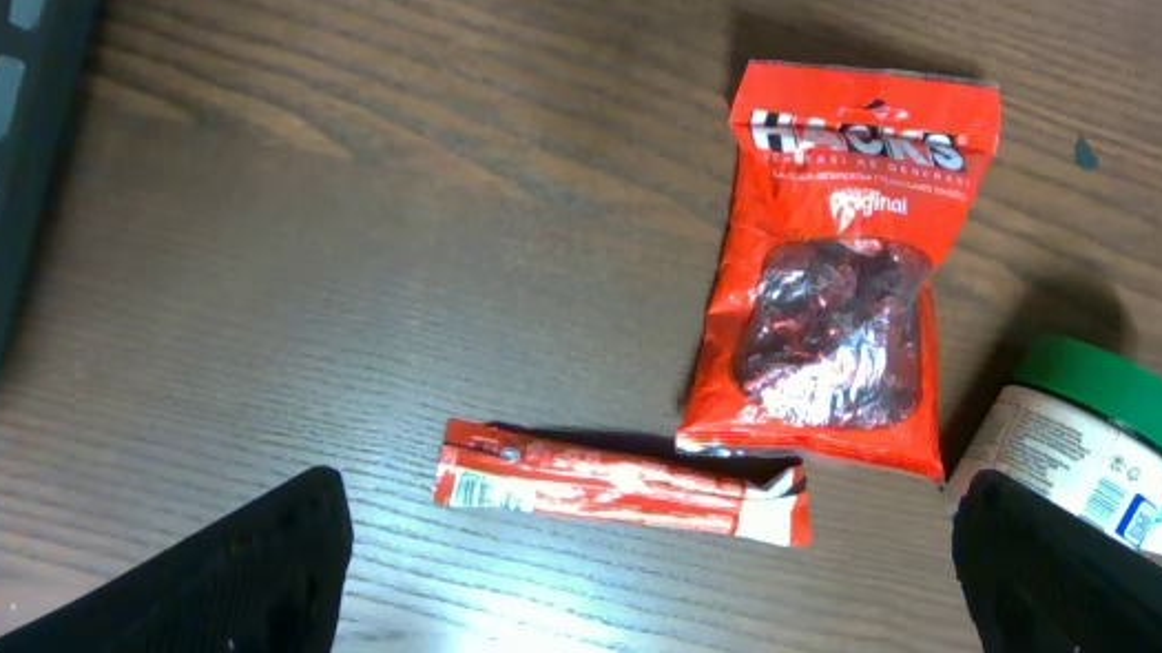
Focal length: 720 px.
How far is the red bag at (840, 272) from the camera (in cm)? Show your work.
Physical size ≈ 15.2 cm
Edges: (811, 451), (873, 71)
Size in the image = √((873 − 811)² + (451 − 71)²) = 385 px
Depth = focal length × physical size ÷ size in the image = 720 × 15.2 ÷ 385 = 28.4 cm
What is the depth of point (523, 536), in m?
0.294
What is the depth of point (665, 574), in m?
0.303
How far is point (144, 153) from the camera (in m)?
0.272
